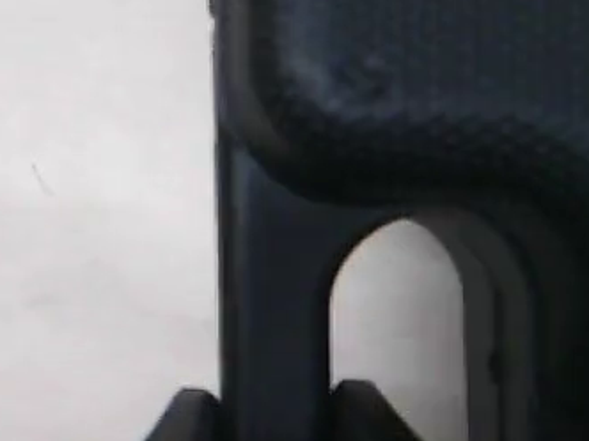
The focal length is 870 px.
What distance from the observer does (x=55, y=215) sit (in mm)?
232

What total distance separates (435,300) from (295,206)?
11.2cm

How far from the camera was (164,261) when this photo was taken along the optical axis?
0.225 m

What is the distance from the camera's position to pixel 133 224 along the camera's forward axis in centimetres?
22.7

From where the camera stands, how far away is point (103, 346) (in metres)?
0.226

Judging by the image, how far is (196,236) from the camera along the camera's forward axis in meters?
0.224

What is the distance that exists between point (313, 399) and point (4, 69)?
169 mm

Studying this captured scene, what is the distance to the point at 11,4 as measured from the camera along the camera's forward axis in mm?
240

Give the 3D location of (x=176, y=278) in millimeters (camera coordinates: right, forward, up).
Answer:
(-30, 223, -15)

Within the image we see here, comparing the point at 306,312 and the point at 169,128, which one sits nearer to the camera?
the point at 306,312

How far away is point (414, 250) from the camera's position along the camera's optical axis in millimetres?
213

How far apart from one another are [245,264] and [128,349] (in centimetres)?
12.8

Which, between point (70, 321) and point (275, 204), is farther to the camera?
point (70, 321)

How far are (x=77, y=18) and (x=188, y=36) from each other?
32mm

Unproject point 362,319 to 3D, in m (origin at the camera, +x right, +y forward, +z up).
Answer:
(0.017, 0.213, -0.024)

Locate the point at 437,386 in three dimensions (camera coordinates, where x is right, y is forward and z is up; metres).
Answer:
(0.034, 0.209, -0.040)

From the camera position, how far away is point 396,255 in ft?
0.699

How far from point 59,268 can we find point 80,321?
16 mm

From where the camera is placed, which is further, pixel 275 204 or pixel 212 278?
pixel 212 278

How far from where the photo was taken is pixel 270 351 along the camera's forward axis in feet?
0.345

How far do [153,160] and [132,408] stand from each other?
65mm
